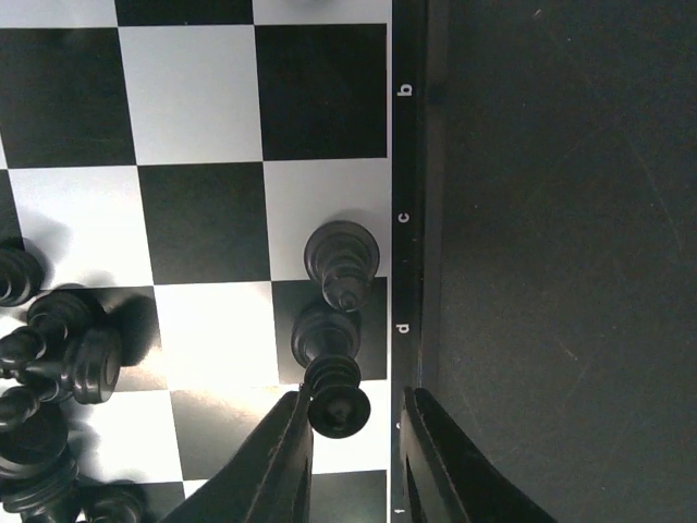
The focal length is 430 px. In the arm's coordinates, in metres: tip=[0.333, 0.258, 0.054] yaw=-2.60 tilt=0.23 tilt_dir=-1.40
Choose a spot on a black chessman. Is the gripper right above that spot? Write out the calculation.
Black chessman: pixel (325, 338)
Spot straight below the gripper: (356, 411)
Gap right in the picture ~ -0.006 m
Gap up in the picture ~ 0.011 m
Picture right, in the arm's axes = (cos(yaw), sin(yaw)) = (cos(-2.60), sin(-2.60)) = (-0.857, -0.516)
Picture up, in the arm's axes = (-sin(yaw), cos(yaw)) = (0.516, -0.857)
Move = gap right * picture right + gap up * picture up = -0.006 * (-0.857, -0.516) + 0.011 * (0.516, -0.857) = (0.011, -0.006) m
Goal = tip + move = (0.333, 0.258) + (0.011, -0.006) = (0.344, 0.252) m
Distance to move = sqrt(0.011**2 + (-0.006)**2) = 0.013 m
Lined up (within 0.02 m)? 0.013 < 0.02, so yes
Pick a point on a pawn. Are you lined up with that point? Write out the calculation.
Pawn: pixel (23, 275)
Spot straight below the gripper: (356, 411)
Gap right in the picture ~ -0.083 m
Gap up in the picture ~ 0.028 m
Picture right, in the arm's axes = (cos(yaw), sin(yaw)) = (cos(-2.60), sin(-2.60)) = (-0.857, -0.516)
Picture up, in the arm's axes = (-sin(yaw), cos(yaw)) = (0.516, -0.857)
Move = gap right * picture right + gap up * picture up = -0.083 * (-0.857, -0.516) + 0.028 * (0.516, -0.857) = (0.086, 0.019) m
Goal = tip + move = (0.333, 0.258) + (0.086, 0.019) = (0.419, 0.277) m
Distance to move = sqrt(0.086**2 + 0.019**2) = 0.088 m
Lined up (within 0.02 m)? 0.088 >= 0.02, so no
